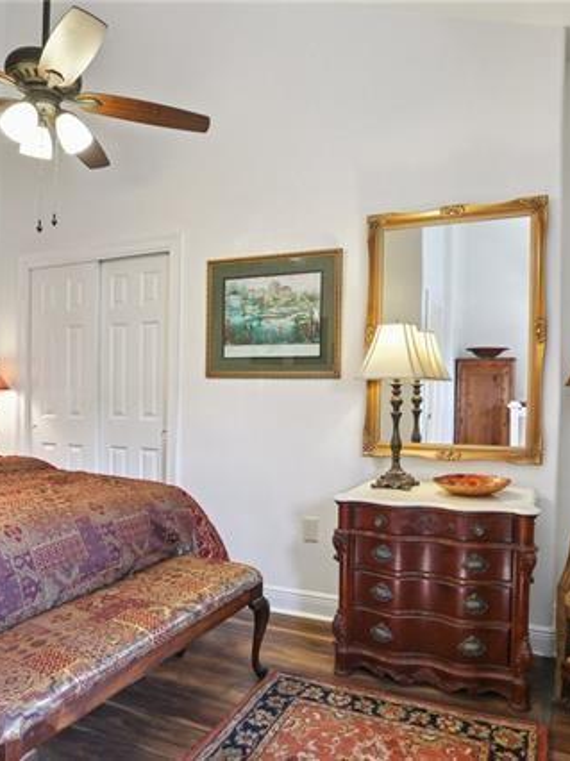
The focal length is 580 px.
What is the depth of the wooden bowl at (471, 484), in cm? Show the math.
Endpoints: (433, 481), (511, 481)
Real size ≈ 33.0 cm
Apparent size = 511 - 433 = 78 px
Depth = focal length * real size / apparent size = 580 * 33.0 / 78 = 245.4 cm
